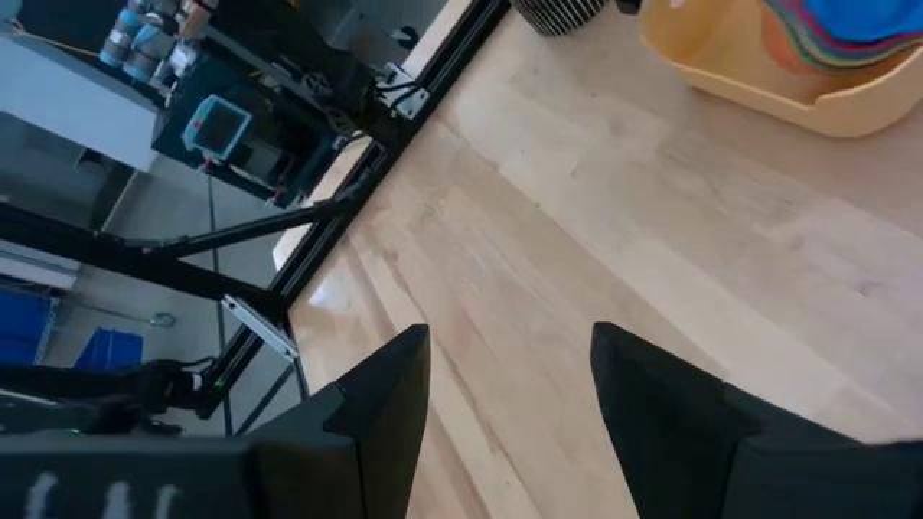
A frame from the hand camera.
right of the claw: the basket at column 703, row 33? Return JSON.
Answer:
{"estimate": true}
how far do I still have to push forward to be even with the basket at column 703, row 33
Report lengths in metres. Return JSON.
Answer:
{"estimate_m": 0.378}
